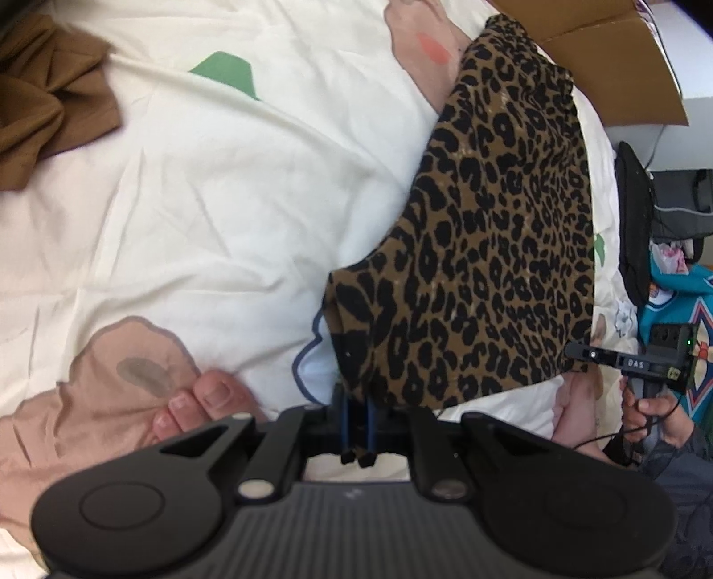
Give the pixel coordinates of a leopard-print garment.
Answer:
(490, 231)

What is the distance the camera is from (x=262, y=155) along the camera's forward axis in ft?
0.541

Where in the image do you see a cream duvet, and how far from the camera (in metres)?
[223, 200], 0.157 metres

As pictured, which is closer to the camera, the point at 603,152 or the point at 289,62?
the point at 289,62

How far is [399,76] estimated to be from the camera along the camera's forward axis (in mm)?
205

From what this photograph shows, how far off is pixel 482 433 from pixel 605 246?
1.412 ft

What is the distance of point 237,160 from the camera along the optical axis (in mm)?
158

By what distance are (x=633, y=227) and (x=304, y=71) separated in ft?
1.771

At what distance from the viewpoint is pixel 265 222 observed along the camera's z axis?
170 mm

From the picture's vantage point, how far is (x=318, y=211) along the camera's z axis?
185 millimetres

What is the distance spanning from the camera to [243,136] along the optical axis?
15.8cm

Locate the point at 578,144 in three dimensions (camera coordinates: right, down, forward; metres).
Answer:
(0.275, -0.200, 0.309)

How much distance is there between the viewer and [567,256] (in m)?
0.305

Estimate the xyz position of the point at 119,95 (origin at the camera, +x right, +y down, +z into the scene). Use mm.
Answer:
(-133, -115, 116)

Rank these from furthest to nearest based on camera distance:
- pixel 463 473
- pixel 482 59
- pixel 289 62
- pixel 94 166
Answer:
pixel 482 59
pixel 289 62
pixel 94 166
pixel 463 473

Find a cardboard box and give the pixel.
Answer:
(610, 62)

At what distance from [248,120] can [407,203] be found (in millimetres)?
109

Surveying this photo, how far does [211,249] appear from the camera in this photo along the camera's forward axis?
0.155 m

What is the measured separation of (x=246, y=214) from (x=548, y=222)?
28.4 cm

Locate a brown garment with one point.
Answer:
[49, 93]

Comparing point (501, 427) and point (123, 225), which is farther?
point (123, 225)
